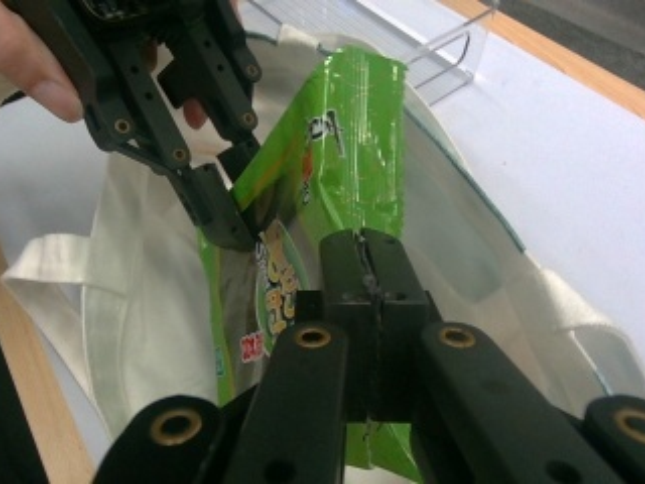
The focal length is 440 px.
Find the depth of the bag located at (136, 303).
Its depth is about 251 millimetres.

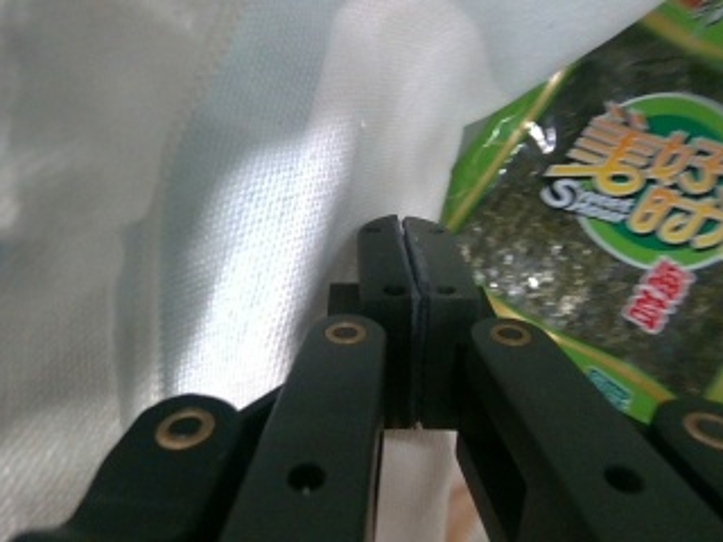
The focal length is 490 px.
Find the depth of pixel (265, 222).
Its depth is about 110 millimetres.

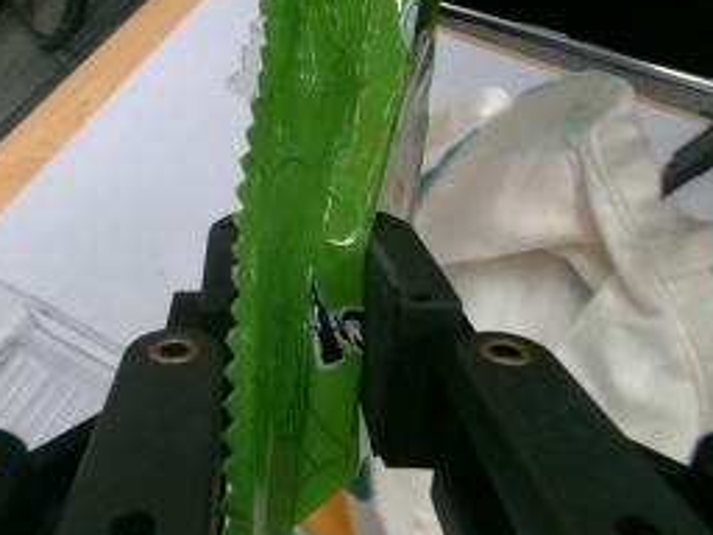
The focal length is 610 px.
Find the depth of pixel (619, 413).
Its depth is about 367 millimetres.

